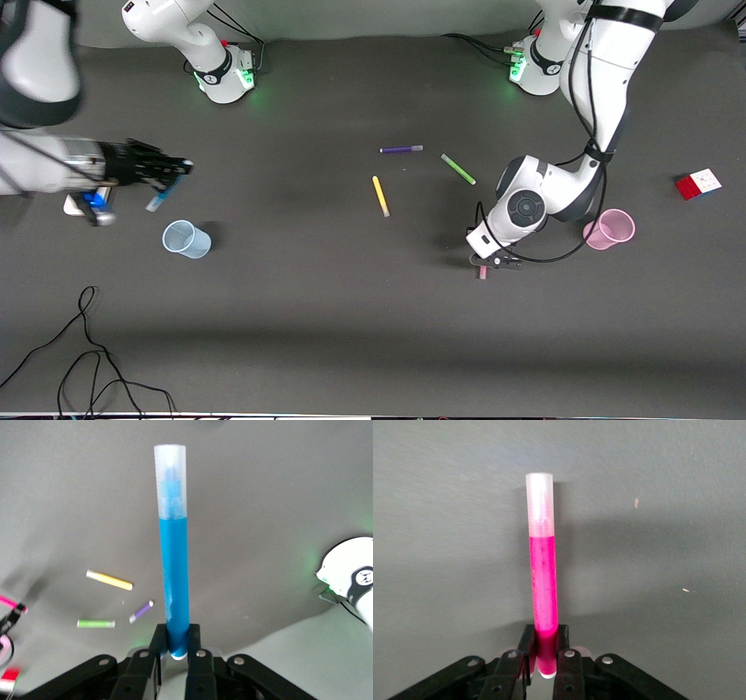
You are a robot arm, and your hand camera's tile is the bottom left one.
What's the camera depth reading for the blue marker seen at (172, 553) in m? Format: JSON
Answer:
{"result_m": 0.12}
